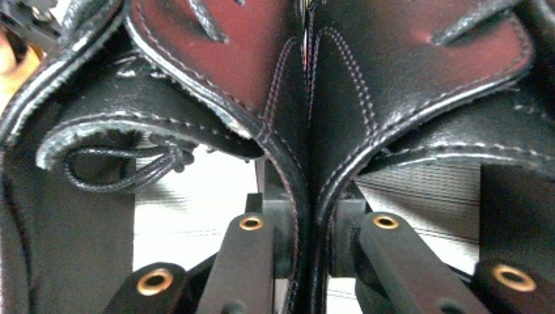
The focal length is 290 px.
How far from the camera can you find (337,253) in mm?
79

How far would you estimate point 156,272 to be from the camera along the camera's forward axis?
5.9 cm

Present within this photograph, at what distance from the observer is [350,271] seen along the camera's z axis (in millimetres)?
79

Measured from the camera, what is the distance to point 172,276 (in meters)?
0.058

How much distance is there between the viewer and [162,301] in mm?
52

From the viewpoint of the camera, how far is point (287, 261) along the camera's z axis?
7.8 cm

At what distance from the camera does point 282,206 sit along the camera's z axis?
76 mm

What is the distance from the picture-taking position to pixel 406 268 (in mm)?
57
